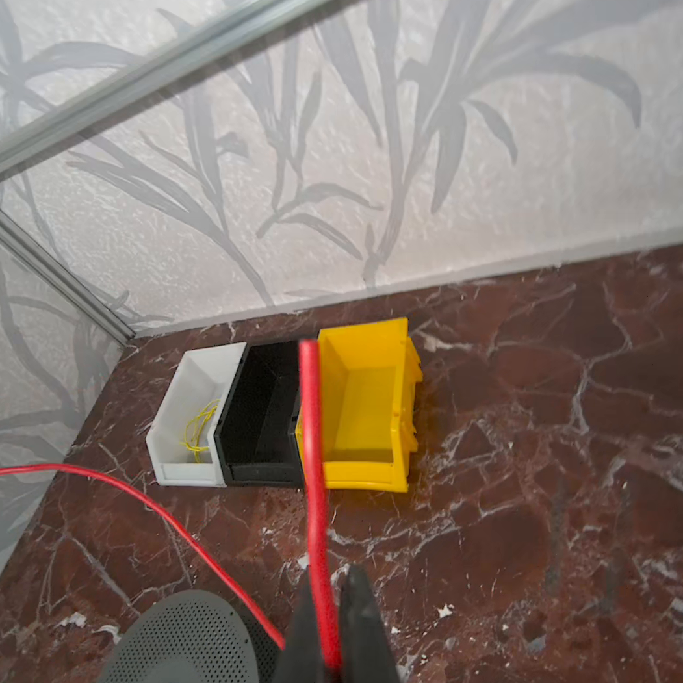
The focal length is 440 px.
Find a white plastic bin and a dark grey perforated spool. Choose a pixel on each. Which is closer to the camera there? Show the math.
White plastic bin: at (205, 373), depth ≈ 70.5 cm
Dark grey perforated spool: at (187, 644), depth ≈ 42.0 cm
Depths: 42.0 < 70.5
Closer to the camera: dark grey perforated spool
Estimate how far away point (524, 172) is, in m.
0.544
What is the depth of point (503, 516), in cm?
42.7
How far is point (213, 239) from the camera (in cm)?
73.8
